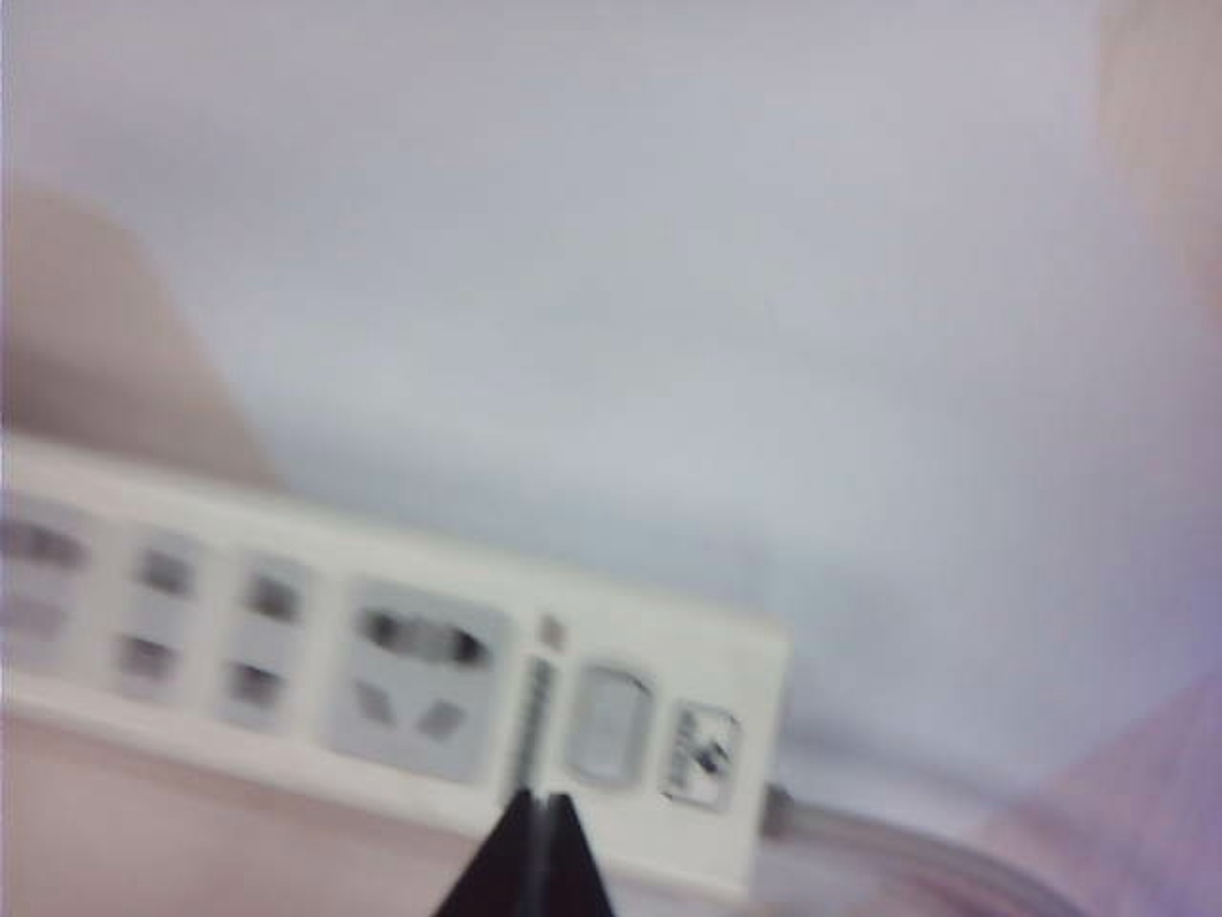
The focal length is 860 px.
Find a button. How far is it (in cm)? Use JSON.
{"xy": [613, 698], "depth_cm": 17.0}
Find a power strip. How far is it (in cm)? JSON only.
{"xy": [260, 639], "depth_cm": 17.3}
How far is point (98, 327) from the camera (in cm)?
21.3
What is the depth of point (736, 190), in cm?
21.1
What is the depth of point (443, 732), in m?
0.171
